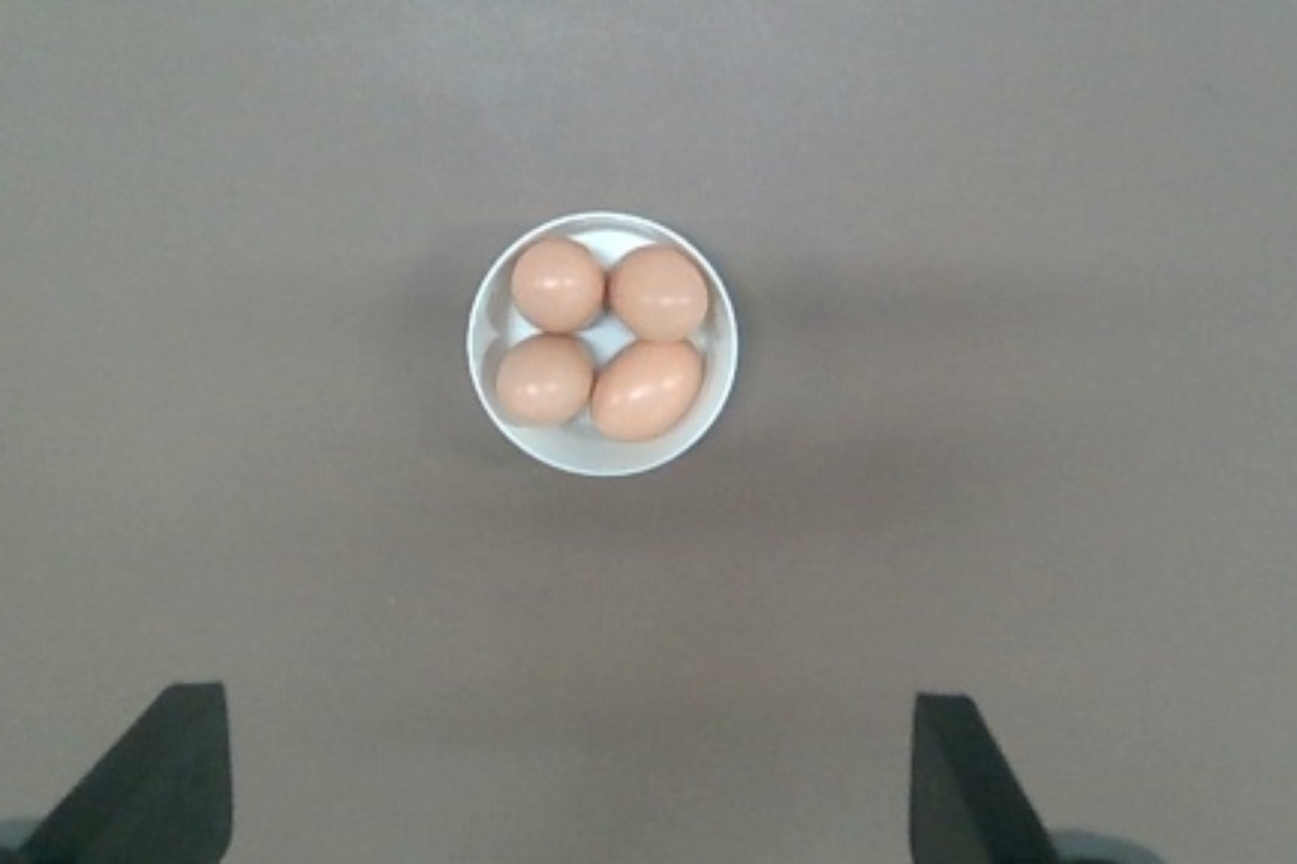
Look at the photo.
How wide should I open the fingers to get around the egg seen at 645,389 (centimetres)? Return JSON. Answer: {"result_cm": 5.4}
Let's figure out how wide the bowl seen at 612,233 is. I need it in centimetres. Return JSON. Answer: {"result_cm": 12.0}
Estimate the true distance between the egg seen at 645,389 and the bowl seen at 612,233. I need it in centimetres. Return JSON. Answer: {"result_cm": 8.0}
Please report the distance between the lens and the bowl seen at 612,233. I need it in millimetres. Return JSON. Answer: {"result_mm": 536}
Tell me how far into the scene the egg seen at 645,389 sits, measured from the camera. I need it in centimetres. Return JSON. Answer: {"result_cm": 49.9}
